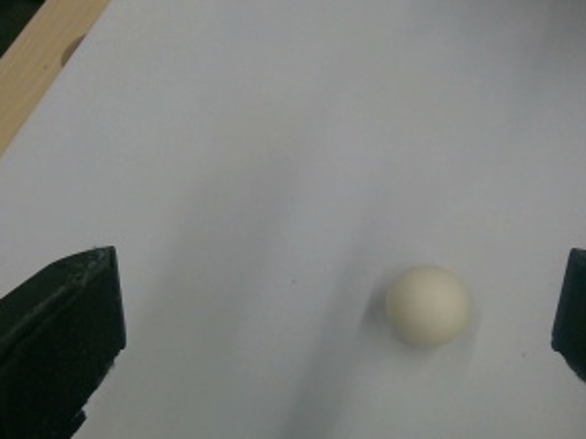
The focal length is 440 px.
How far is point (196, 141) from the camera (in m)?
0.31
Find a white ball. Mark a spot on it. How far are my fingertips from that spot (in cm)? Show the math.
Where the fingertips would meet: at (336, 263), depth ≈ 11.4 cm
White ball: at (426, 297), depth ≈ 20.5 cm
Ahead = object depth - fingertip depth = 20.5 - 11.4 = 9.1 cm
Right of the fingertips ≈ 4.9 cm
Down from the fingertips ≈ 2.2 cm
Distance = sqrt(ahead^2 + right^2 + down^2) = sqrt(9.1^2 + 4.9^2 + 2.2^2) = 10.6 cm
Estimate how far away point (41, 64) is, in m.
0.39
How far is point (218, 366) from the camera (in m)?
0.24
